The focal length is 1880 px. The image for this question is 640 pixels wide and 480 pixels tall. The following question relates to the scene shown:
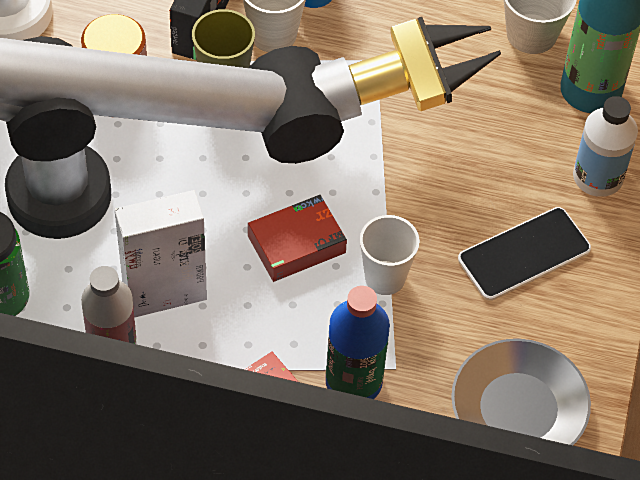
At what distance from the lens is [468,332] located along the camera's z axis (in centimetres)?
209.3

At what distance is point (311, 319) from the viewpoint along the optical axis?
2.093 m

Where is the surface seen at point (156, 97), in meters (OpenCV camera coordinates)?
(-0.175, -0.152, 2.011)

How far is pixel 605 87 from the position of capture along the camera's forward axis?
2218 millimetres

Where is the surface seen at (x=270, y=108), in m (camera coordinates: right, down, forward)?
(-0.055, -0.146, 2.084)

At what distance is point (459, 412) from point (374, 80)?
1.272 ft

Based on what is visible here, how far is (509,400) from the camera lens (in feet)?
6.707

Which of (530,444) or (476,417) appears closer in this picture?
(530,444)

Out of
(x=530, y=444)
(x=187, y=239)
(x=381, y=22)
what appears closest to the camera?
(x=530, y=444)

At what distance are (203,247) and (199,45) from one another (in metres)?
0.301

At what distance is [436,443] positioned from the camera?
143.3 centimetres

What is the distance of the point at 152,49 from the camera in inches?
90.24

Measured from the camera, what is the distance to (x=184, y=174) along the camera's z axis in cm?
219.2

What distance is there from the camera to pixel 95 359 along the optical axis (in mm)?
1454

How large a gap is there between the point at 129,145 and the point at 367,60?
30.3 centimetres

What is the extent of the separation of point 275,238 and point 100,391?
0.639 m

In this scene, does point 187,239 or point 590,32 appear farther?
point 590,32
